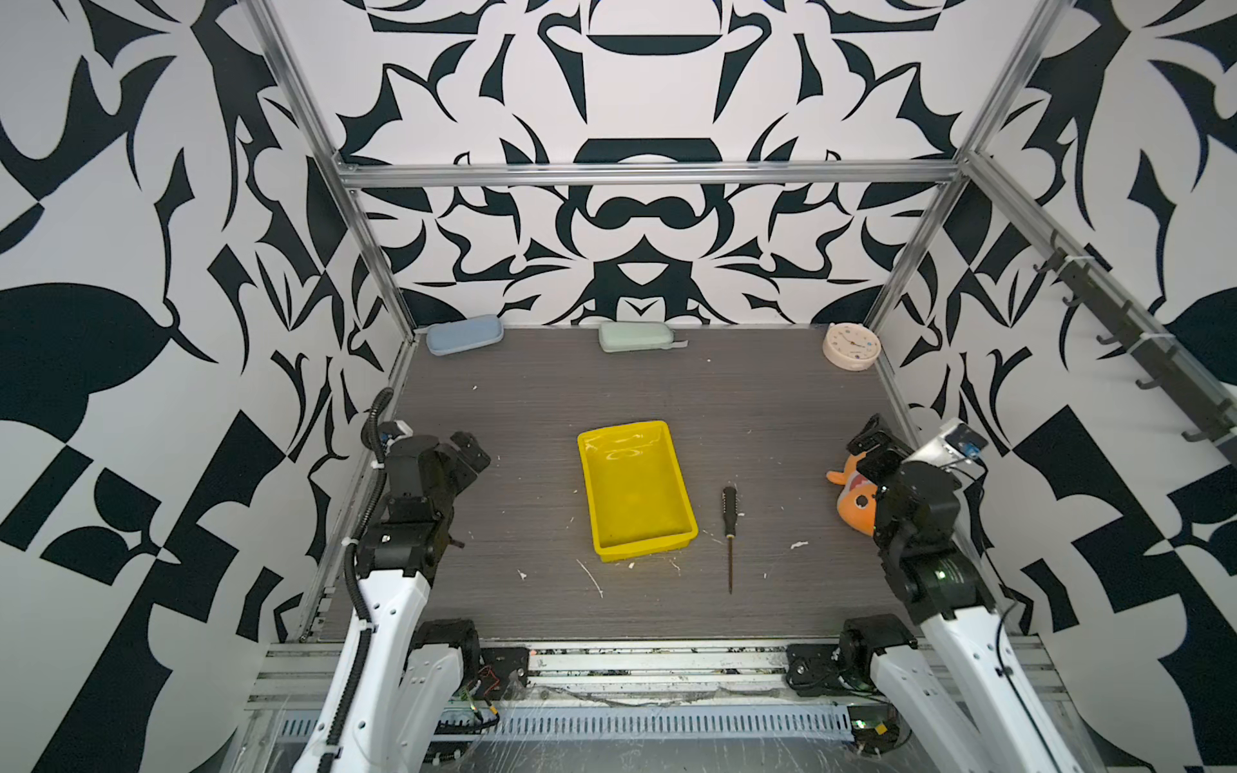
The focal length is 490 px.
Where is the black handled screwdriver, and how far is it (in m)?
(728, 499), 0.923 m
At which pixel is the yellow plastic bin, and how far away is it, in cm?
(638, 502), 93.0 cm
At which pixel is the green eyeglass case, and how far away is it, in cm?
(613, 337), 117.1 cm
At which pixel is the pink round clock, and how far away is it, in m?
(850, 346), 1.165 m
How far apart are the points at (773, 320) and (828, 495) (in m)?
0.499
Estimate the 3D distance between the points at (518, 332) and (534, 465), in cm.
36.9
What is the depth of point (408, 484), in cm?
57.1
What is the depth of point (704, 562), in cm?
87.3
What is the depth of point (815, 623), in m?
0.807
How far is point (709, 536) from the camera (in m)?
0.900
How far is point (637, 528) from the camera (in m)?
0.900
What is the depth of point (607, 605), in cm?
82.4
